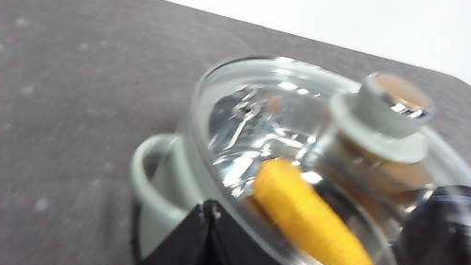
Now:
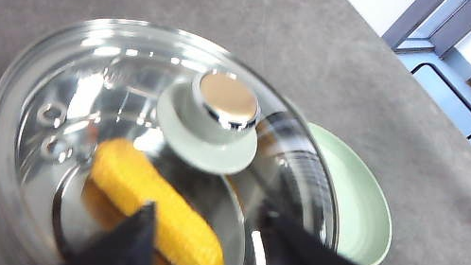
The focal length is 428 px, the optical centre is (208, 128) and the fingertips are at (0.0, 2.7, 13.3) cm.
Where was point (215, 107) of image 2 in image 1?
[391, 95]
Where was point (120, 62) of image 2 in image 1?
[292, 99]
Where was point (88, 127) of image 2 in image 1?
[255, 158]
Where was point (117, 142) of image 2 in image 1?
[280, 159]
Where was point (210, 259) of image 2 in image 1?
out of view
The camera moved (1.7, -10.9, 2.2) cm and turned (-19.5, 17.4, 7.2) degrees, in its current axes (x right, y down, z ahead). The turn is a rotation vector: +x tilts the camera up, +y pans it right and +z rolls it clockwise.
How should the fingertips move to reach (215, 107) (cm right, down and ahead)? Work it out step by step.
Match in image 1: (391, 95)
Lens distortion: small
Without the rotation = (391, 95) rotated by (19.5, -17.4, -7.2) degrees = (245, -69)
Disparity in y = -69 - 107 = -176 px
Pixels from centre = -69 - 128 = -197 px
Depth = (focal length * move down - pixels from centre * move ahead) / disparity = (428 * (-10.9) - (-197) * 2.2) / (-176) = (-4665.2 - (-433.4)) / (-176) = -4231.8 / (-176) = 24.0 cm
Right of the camera = (x - centre x) * depth / focal length = (215 - 208) * 24.0 / 428 = 0.4 cm
Down from the camera = (y - centre y) * depth / focal length = (107 - 128) * 24.0 / 428 = -1.2 cm
From the fingertips = (right, down, depth) - fingertips = (0.4, -1.2, 24.0) - (0.0, 2.7, 13.3) = (0.4, -3.9, 10.7) cm
Between the fingers? no
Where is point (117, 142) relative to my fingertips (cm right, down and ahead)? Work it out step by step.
Match in image 1: (280, 159)
Lens distortion: small
Without the rotation = (280, 159) rotated by (19.5, -17.4, -7.2) degrees = (142, 9)
Disparity in y = 9 - 142 = -133 px
Pixels from centre = 9 - 128 = -119 px
Depth = (focal length * move down - pixels from centre * move ahead) / disparity = (428 * (-10.9) - (-119) * 2.2) / (-133) = (-4665.2 - (-261.8)) / (-133) = -4403.4 / (-133) = 33.1 cm
Right of the camera = (x - centre x) * depth / focal length = (117 - 208) * 33.1 / 428 = -7.0 cm
Down from the camera = (y - centre y) * depth / focal length = (142 - 128) * 33.1 / 428 = 1.1 cm
From the fingertips = (right, down, depth) - fingertips = (-7.0, 1.1, 33.1) - (0.0, 2.7, 13.3) = (-7.0, -1.6, 19.8) cm
Between the fingers? no
